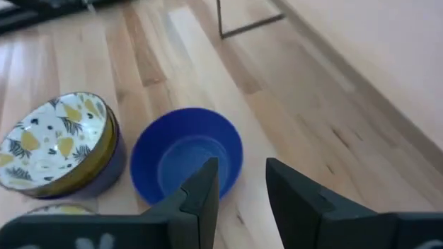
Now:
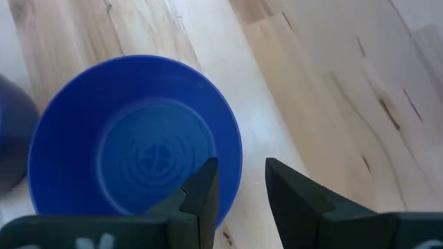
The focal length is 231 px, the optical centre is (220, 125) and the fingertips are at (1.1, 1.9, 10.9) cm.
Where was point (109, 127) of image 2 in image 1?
[165, 153]
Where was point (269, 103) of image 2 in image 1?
[262, 133]
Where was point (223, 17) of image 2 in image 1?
[233, 92]
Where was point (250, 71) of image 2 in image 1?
[249, 117]
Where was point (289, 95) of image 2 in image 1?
[274, 128]
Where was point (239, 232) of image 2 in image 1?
[247, 215]
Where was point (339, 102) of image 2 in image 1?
[306, 131]
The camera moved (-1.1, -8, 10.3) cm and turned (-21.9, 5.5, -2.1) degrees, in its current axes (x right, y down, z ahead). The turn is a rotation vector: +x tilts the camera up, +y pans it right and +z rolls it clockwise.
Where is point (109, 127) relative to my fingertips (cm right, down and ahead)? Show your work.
In image 1: (165, 153)
Lens distortion: small
Without the rotation = (165, 153) rotated by (21.9, -5.5, 2.1) degrees = (139, 60)
Shift in y = 60 − 127 = -67 px
Pixels from centre = 60 − 125 = -65 px
Depth = (focal length × move down − pixels from centre × move ahead) ÷ shift = (231 × (-8) − (-65) × 10.3) ÷ (-67) = (-1848 − (-669.5)) ÷ (-67) = -1178.5 ÷ (-67) = 17.6 cm
Right of the camera = (x − centre x) × depth ÷ focal length = (109 − 220) × 17.6 ÷ 231 = -8.5 cm
Down from the camera = (y − centre y) × depth ÷ focal length = (127 − 125) × 17.6 ÷ 231 = 0.2 cm
From the fingertips = (right, down, depth) − fingertips = (-8.5, 0.2, 17.6) − (1.1, 1.9, 10.9) = (-9.6, -1.7, 6.7) cm
Between the fingers? no
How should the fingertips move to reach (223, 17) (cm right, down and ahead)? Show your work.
In image 1: (233, 92)
Lens distortion: small
Without the rotation = (233, 92) rotated by (21.9, -5.5, 2.1) degrees = (214, -8)
Shift in y = -8 − 17 = -25 px
Pixels from centre = -8 − 125 = -133 px
Depth = (focal length × move down − pixels from centre × move ahead) ÷ shift = (231 × (-8) − (-133) × 10.3) ÷ (-25) = (-1848 − (-1369.9)) ÷ (-25) = -478.1 ÷ (-25) = 19.1 cm
Right of the camera = (x − centre x) × depth ÷ focal length = (223 − 220) × 19.1 ÷ 231 = 0.2 cm
Down from the camera = (y − centre y) × depth ÷ focal length = (17 − 125) × 19.1 ÷ 231 = -8.9 cm
From the fingertips = (right, down, depth) − fingertips = (0.2, -8.9, 19.1) − (1.1, 1.9, 10.9) = (-0.9, -10.8, 8.2) cm
Between the fingers? no
